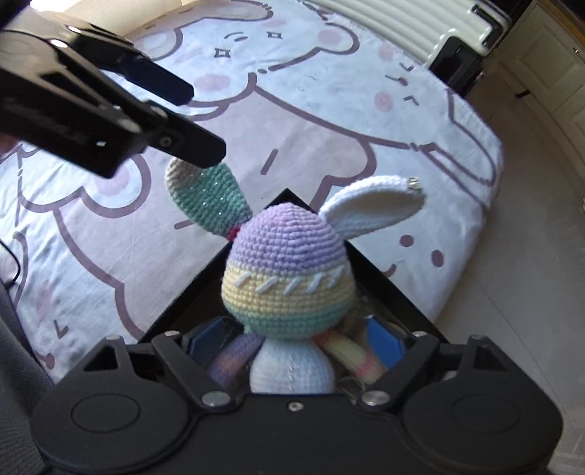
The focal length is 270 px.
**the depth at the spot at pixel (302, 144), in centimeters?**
27.8cm

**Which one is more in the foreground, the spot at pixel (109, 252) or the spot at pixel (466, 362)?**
the spot at pixel (466, 362)

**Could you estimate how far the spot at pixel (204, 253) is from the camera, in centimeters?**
23.3cm

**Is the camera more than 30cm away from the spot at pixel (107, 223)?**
no

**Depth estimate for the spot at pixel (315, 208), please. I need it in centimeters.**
26.2cm

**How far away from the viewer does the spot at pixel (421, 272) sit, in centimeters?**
26.7cm

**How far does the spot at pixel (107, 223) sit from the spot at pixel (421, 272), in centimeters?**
32.8cm

